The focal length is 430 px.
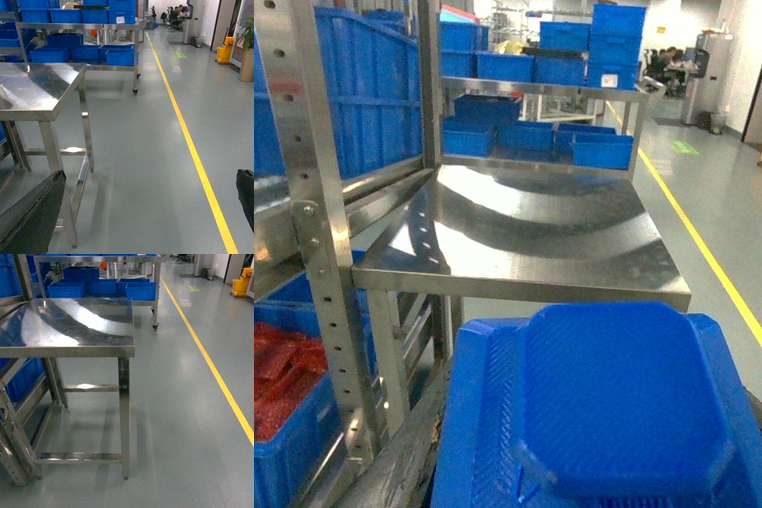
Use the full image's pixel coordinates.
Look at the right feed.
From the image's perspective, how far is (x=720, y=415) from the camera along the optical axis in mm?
60

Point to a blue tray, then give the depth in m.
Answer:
(612, 412), 0.062 m

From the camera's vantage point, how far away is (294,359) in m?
1.065

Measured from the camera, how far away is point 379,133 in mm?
1030

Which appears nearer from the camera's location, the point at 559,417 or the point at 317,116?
the point at 559,417

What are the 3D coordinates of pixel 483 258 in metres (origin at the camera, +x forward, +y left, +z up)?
(0.750, 0.041, -0.009)

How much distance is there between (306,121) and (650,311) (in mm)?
587

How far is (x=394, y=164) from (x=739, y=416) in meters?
1.078

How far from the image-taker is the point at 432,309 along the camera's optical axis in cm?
147.4

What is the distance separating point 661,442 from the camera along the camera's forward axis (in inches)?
2.31

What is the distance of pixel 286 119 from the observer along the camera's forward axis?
0.558 metres

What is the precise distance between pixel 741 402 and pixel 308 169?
0.613m

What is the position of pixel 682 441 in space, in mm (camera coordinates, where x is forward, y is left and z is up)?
(59, -25, -27)

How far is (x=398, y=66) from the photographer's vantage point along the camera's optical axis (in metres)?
1.104

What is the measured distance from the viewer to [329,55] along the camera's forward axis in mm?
877

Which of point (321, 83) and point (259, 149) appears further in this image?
point (259, 149)

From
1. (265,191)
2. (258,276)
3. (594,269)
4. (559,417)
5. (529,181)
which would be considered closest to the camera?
(559,417)
